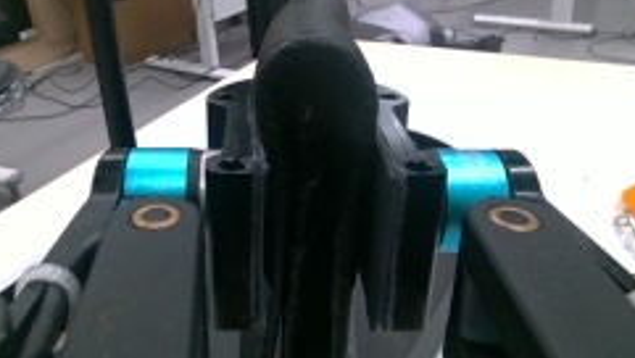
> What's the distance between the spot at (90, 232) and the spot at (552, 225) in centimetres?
It's about 6 centimeters.
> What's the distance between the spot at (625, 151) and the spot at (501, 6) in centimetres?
It's about 275 centimeters.
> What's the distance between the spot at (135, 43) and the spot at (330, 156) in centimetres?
It's about 259 centimeters.
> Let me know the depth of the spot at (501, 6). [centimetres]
289 centimeters or so.
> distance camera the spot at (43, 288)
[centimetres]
That's 7 centimeters.
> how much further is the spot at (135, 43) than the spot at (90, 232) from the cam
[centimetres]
239 centimeters farther.
